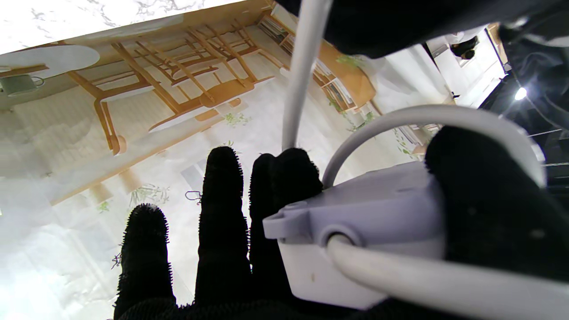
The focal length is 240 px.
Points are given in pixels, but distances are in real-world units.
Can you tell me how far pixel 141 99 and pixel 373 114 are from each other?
0.792 m

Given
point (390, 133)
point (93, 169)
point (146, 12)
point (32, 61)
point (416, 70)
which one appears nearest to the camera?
point (146, 12)

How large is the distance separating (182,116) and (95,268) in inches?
14.79

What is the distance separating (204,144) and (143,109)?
171 millimetres

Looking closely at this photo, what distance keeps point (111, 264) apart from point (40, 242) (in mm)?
127

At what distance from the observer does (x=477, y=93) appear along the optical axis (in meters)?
2.367

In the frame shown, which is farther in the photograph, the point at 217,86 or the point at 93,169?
the point at 217,86

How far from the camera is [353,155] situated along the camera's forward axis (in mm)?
799

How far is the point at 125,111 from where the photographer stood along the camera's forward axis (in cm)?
58.1

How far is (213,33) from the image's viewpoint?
0.837 m

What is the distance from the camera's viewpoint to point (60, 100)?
548 millimetres

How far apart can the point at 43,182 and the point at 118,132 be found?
0.166 meters

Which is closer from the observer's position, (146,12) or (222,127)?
(146,12)

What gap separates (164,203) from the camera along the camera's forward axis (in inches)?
20.88

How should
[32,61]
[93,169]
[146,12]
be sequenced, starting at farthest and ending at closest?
[32,61] > [93,169] > [146,12]

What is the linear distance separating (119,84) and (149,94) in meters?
0.075

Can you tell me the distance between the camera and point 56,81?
0.569 meters

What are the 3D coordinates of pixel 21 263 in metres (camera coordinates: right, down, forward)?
(-0.453, 0.178, 0.417)

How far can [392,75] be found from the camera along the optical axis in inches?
42.78

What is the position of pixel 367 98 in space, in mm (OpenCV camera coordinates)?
(348, -251, 951)

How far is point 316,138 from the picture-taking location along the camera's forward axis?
2.490 ft

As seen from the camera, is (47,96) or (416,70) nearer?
(47,96)

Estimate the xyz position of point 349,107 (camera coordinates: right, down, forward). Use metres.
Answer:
(0.259, -0.200, 0.888)
